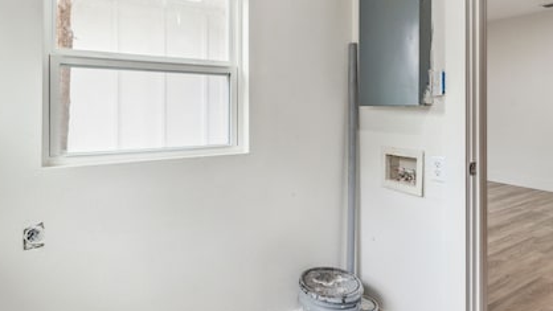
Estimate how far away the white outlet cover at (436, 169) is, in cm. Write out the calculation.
Edge pixels: (436, 155), (436, 182)
Actual span ≈ 13.4 cm
Span in the image = 182 − 155 = 27 px
Focal length ≈ 360 px
Depth = focal length × actual span ÷ span in the image = 360 × 13.4 ÷ 27 = 178.7 cm
